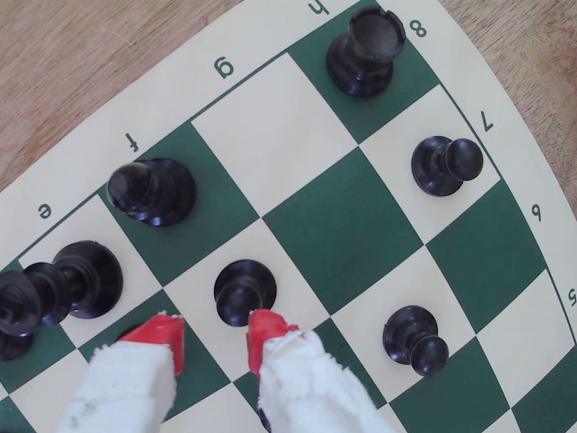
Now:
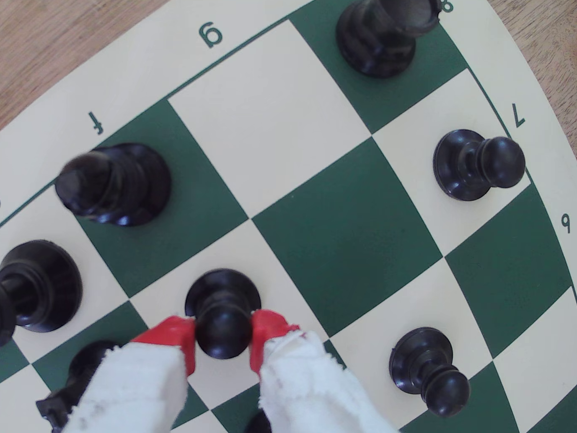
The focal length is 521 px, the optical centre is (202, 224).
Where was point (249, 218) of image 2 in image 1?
[260, 217]
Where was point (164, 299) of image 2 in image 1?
[192, 286]
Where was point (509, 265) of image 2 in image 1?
[484, 250]
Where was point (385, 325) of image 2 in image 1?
[377, 303]
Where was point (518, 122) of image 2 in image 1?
[487, 127]
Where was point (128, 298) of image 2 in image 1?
[162, 287]
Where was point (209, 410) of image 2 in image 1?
[231, 382]
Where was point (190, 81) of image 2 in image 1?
[208, 106]
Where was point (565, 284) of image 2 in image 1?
[540, 267]
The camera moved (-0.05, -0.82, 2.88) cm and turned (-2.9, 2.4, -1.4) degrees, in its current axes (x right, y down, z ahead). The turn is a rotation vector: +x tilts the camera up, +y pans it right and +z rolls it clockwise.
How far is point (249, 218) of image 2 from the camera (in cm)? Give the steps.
In image 1: (260, 217)
Lens distortion: small
Without the rotation = (260, 217) rotated by (2.9, -2.4, 1.4) degrees = (239, 192)
Shift in y = 192 - 218 = -26 px
Pixels from centre = 192 - 224 = -32 px
Depth = (focal length × move down - pixels from centre × move ahead) / shift = (521 × (-0.82) - (-32) × 2.88) / (-26) = (-427.22 - (-92.16)) / (-26) = -335.06 / (-26) = 12.9 cm
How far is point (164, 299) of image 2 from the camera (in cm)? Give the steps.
In image 1: (192, 286)
Lens distortion: small
Without the rotation = (192, 286) rotated by (2.9, -2.4, 1.4) degrees = (169, 259)
Shift in y = 259 - 299 = -40 px
Pixels from centre = 259 - 224 = 35 px
Depth = (focal length × move down - pixels from centre × move ahead) / shift = (521 × (-0.82) - 35 × 2.88) / (-40) = (-427.22 - 100.8) / (-40) = -528.02 / (-40) = 13.2 cm
